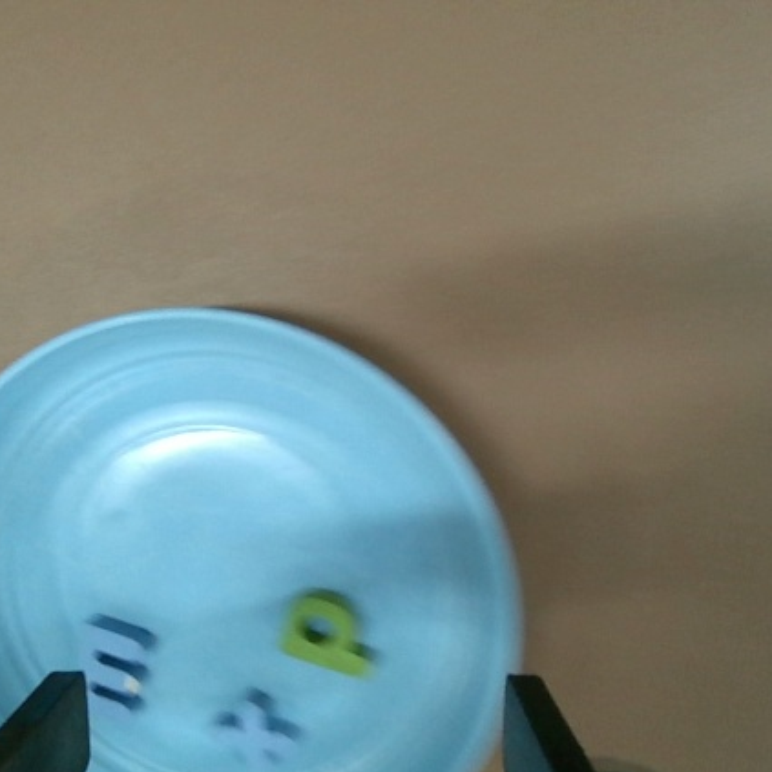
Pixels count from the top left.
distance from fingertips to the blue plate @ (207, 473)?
About 9.6 cm.
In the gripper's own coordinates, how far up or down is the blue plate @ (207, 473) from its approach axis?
4.6 cm up.
